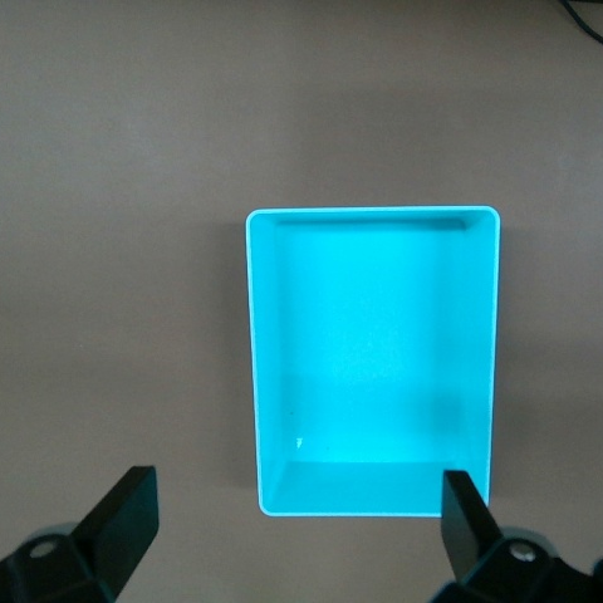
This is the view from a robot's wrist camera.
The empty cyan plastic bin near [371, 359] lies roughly 42 centimetres from the fingertips.
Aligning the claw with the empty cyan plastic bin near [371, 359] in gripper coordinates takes 6 centimetres to the right and 6 centimetres down.
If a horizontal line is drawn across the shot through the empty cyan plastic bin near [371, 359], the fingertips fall below it.
